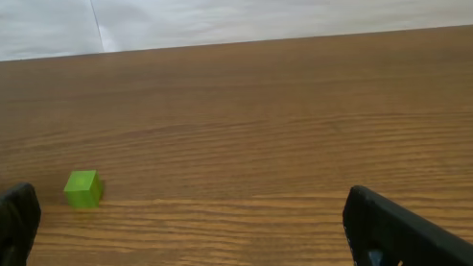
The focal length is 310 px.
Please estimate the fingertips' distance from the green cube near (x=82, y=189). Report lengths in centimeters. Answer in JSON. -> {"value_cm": 23.7}
